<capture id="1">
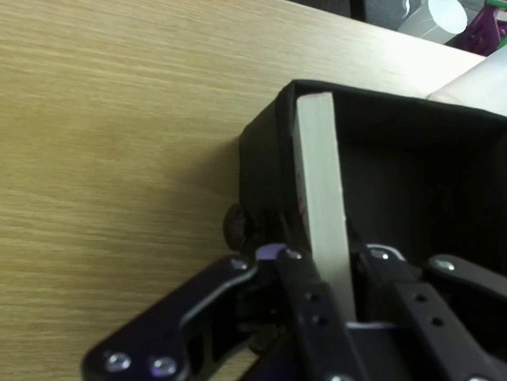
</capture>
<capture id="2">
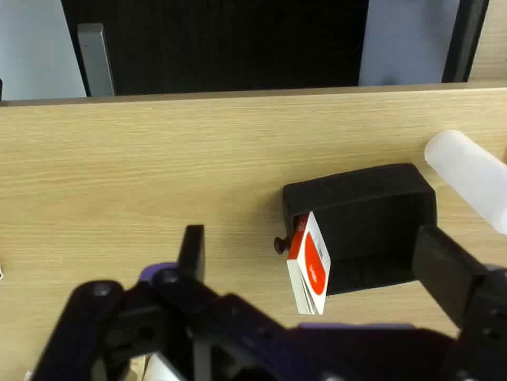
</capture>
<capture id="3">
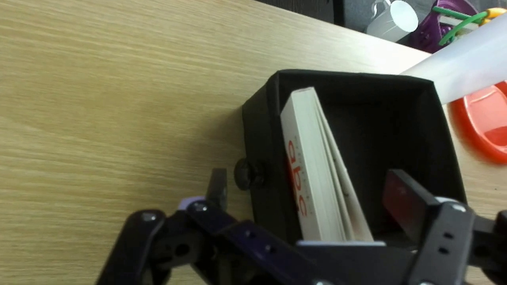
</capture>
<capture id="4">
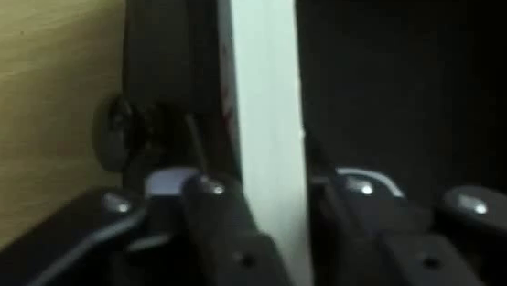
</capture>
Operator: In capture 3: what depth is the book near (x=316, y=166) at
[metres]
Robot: 0.150 m.
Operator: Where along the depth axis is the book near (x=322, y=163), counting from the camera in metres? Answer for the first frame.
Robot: 0.133 m.
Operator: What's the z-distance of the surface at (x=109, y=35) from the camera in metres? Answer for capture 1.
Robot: 0.228 m.
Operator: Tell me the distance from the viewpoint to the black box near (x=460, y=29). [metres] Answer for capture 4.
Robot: 0.285 m.
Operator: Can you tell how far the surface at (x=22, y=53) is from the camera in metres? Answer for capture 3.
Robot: 0.203 m.
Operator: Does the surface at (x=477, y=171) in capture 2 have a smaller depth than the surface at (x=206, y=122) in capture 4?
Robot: No.
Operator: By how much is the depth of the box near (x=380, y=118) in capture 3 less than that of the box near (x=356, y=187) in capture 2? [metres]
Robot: 0.157 m.
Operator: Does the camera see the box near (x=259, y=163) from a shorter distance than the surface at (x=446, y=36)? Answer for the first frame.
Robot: Yes.
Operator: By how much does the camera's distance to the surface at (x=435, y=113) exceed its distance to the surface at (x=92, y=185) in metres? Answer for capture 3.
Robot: 0.060 m.
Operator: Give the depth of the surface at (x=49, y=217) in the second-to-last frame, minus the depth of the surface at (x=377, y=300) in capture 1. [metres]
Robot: 0.076 m.
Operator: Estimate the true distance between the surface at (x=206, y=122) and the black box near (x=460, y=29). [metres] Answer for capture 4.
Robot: 0.160 m.
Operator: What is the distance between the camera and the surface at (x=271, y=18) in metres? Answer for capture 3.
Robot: 0.292 m.
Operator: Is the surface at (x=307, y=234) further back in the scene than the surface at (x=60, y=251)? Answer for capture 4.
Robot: Yes.
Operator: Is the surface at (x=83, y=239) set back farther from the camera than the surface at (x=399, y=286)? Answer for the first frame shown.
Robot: Yes.
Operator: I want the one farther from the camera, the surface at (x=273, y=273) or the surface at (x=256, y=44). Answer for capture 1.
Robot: The surface at (x=256, y=44).
